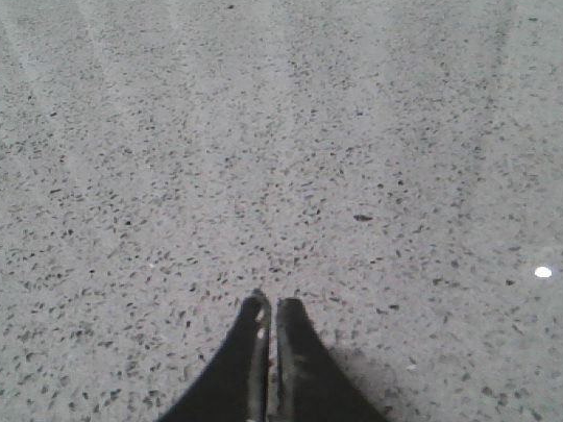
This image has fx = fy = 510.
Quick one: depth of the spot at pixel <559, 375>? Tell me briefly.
About 13.3cm from the camera.
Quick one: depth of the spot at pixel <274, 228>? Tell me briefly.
About 18.0cm from the camera.
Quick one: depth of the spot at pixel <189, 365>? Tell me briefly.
About 14.5cm from the camera.
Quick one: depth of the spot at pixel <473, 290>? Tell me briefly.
About 15.4cm from the camera.
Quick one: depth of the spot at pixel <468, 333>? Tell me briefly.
About 14.3cm from the camera.
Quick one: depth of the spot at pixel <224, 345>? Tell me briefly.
About 9.1cm from the camera.
